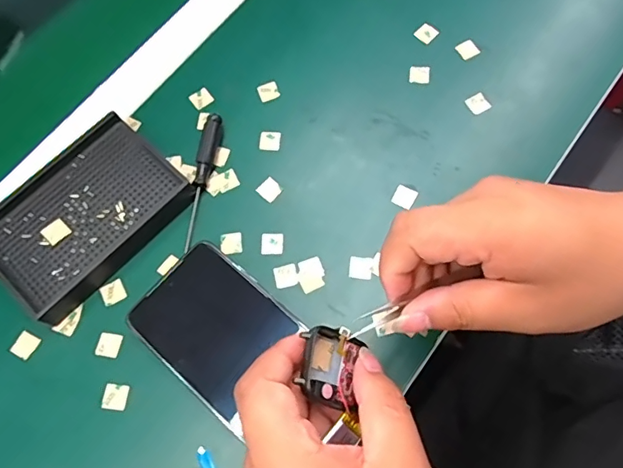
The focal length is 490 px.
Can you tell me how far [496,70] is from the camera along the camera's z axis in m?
0.396

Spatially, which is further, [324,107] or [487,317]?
[324,107]

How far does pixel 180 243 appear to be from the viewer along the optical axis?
366 millimetres

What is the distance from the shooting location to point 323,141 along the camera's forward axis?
0.388 metres

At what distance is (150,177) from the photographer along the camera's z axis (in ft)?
1.221

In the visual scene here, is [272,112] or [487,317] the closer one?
[487,317]

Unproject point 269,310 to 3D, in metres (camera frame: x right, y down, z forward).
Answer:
(-0.028, 0.051, 0.331)

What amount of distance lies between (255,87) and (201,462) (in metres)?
0.281

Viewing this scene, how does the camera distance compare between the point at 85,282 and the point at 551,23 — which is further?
the point at 551,23

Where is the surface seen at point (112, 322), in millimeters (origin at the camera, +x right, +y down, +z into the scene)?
(-139, 62, 352)

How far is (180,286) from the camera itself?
34.1 cm

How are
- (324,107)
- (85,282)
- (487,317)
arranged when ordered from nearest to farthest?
1. (487,317)
2. (85,282)
3. (324,107)

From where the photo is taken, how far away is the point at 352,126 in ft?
1.273

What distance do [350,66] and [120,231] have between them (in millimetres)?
222

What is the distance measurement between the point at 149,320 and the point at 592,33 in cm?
42.0

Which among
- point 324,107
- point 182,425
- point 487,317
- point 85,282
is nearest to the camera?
point 487,317

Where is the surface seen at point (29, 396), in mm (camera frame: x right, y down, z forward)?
(-190, 110, 344)

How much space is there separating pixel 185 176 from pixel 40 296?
12.9cm

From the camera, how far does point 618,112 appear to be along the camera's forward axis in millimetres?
1127

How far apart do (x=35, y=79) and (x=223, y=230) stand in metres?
0.809

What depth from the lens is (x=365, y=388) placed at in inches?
9.34

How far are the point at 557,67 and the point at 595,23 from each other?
0.185 feet

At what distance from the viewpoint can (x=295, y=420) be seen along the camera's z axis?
8.32 inches
